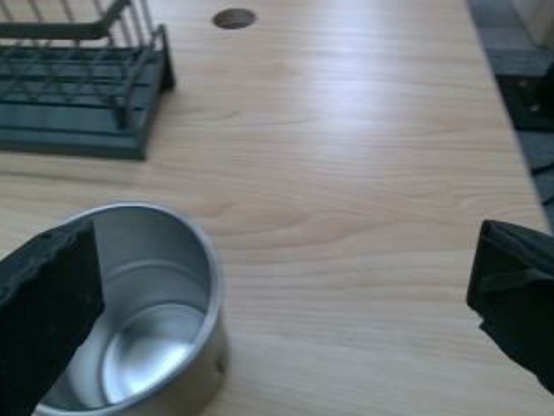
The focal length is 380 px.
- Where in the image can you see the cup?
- (148, 295)
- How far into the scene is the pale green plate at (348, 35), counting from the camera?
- pale green plate not visible
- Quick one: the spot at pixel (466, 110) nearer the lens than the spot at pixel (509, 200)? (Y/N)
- N
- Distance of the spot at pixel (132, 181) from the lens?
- 26.8 centimeters
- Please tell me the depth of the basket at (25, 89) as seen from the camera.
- 27.0 centimeters
